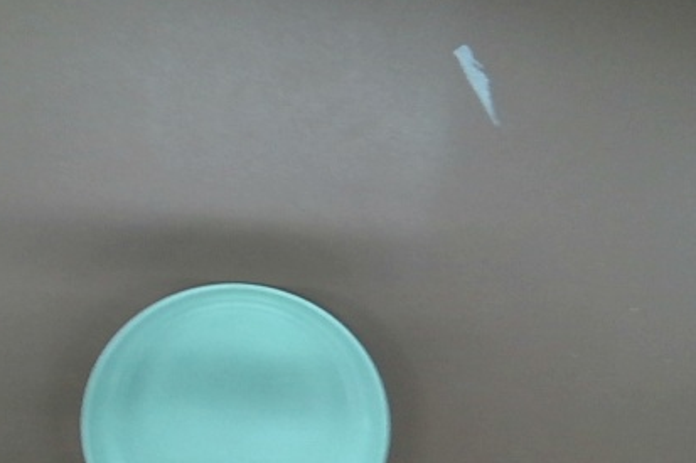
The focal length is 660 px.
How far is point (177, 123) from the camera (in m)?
0.413
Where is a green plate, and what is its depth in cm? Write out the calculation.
Position in the image: (238, 413)
Opposite edges: (81, 426), (388, 426)
Size in pixels = 388 - 81 = 307 px
True size ≈ 19.8 cm
Depth = focal length · true size / size in pixels = 660 · 19.8 / 307 = 42.6 cm
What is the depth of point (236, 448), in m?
0.448
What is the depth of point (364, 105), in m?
0.412
